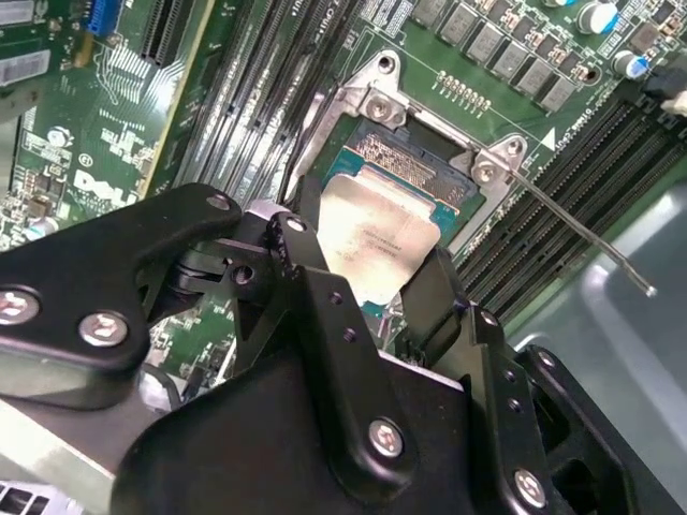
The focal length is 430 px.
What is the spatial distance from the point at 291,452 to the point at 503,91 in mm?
136

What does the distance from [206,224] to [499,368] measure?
0.073 m

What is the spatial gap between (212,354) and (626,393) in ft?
0.600

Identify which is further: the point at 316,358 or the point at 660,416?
the point at 660,416

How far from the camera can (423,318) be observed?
137 mm

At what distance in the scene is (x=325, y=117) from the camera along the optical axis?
0.500 ft

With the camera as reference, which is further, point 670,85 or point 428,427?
point 670,85

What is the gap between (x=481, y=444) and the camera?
75 millimetres

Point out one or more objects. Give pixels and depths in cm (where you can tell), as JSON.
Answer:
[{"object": "cpu", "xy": [381, 237], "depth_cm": 14.3}, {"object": "thin socket lever", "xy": [580, 230]}, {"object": "open socket", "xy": [413, 161], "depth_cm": 15.8}]

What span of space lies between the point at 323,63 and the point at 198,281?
3.45 inches

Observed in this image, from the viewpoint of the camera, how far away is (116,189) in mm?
172

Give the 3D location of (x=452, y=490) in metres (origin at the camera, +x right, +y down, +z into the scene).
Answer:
(0.018, 0.038, 0.067)

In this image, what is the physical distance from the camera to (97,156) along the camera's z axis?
164 mm

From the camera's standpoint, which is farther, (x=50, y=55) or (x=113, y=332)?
(x=50, y=55)

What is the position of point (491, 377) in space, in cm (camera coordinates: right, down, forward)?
(3.2, 2.6, 9.0)

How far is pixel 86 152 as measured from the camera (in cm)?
16.3

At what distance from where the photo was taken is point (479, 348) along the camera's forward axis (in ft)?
0.335

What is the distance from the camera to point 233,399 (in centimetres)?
6.4
